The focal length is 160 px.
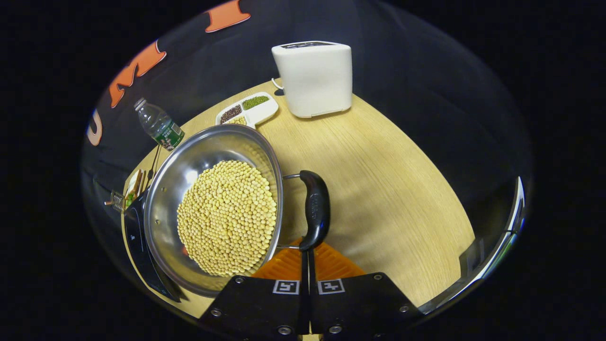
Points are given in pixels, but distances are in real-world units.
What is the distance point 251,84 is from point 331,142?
513 mm

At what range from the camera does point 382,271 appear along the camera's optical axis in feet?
0.404

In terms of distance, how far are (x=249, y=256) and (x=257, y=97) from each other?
41.8 centimetres

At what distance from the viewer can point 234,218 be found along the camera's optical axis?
187 millimetres

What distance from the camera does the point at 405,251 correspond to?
129 mm

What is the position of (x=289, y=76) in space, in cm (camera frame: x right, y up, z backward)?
(-2.1, 17.0, -18.5)

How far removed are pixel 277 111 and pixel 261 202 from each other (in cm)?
23.7

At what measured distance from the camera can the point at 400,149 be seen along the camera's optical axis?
20.1cm

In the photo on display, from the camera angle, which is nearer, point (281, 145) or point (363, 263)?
point (363, 263)

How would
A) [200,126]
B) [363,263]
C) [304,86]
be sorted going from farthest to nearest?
1. [200,126]
2. [304,86]
3. [363,263]

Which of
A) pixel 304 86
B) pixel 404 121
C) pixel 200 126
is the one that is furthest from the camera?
pixel 404 121

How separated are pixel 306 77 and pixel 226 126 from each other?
149 millimetres

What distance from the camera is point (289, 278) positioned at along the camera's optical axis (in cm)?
7.4

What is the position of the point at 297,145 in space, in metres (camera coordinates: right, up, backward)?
(-0.010, 0.054, -0.243)

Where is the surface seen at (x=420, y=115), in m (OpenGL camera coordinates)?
(0.488, 0.278, -0.450)

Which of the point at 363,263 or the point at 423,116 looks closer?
the point at 363,263

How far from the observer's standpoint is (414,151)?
19.5 cm

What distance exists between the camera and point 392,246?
0.452 ft

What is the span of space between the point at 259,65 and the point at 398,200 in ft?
2.157

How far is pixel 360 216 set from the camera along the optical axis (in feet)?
0.546

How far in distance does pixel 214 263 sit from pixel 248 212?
0.104m

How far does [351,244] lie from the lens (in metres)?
0.151
